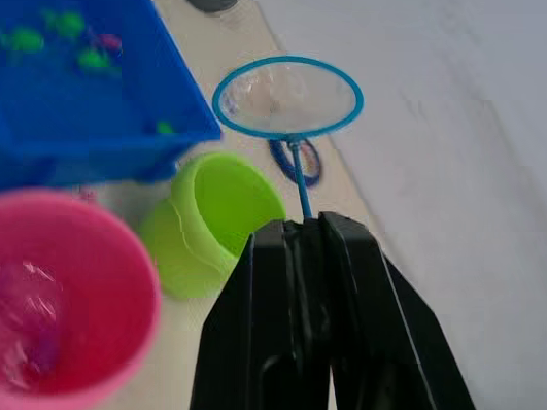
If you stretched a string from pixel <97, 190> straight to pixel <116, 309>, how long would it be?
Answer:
about 12.1 cm
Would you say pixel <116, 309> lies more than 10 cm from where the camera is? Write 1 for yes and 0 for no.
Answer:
1
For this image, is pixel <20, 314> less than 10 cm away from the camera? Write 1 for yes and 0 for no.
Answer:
0
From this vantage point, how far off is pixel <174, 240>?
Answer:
about 29.6 cm
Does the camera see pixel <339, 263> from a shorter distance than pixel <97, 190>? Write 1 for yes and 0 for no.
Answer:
1
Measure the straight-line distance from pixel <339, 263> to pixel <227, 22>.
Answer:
about 65.4 cm
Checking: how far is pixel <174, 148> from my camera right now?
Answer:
about 33.0 cm
